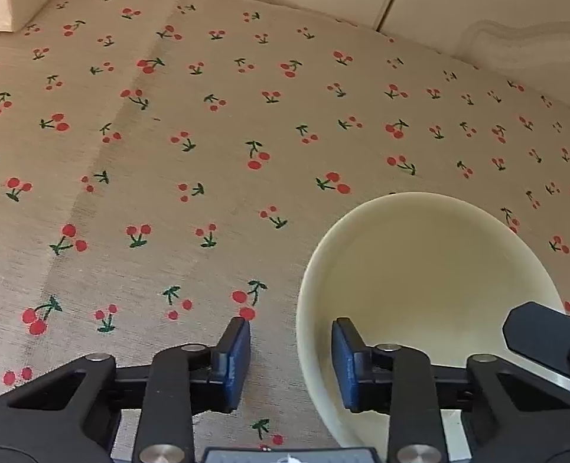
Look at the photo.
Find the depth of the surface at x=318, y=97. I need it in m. I'd estimate 0.207 metres.
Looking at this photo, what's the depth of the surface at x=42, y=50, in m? I'd estimate 0.186 metres.
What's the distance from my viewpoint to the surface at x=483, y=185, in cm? The camera is 20.5 centimetres from the surface at x=483, y=185.
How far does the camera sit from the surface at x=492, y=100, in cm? Somewhere near 24.8 centimetres.
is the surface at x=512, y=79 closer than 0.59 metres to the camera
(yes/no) Yes
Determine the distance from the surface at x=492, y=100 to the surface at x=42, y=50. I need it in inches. It comes to 10.2 inches.
